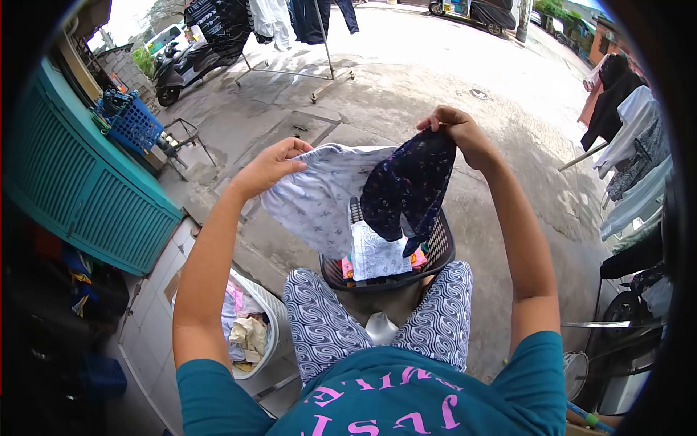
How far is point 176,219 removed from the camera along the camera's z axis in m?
1.264

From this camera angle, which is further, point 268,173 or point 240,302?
point 240,302

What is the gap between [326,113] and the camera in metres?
1.613

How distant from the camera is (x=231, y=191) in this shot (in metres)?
0.279

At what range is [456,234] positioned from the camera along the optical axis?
1.086 meters

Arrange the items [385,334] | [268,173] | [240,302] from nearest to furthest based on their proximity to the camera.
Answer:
1. [268,173]
2. [385,334]
3. [240,302]

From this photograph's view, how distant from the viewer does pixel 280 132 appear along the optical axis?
65.14 inches

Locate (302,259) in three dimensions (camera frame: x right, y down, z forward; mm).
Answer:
(-194, 168, 1143)

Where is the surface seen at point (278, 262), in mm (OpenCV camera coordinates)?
(-323, 186, 1145)

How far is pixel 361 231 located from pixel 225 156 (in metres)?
1.331

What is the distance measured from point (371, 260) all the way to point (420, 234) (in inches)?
12.50

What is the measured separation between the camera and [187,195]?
1.325 m

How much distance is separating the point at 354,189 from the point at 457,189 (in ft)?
3.430

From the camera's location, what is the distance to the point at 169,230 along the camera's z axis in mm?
1261

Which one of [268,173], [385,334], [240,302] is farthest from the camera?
[240,302]

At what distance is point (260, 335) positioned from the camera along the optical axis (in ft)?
2.097

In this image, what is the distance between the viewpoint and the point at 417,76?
181.8 cm

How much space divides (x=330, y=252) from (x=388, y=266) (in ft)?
0.956

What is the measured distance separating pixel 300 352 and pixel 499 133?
6.541 feet

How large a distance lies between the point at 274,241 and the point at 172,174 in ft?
3.981

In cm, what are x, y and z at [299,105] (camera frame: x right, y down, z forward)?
(-36.5, -109.6, 177.4)
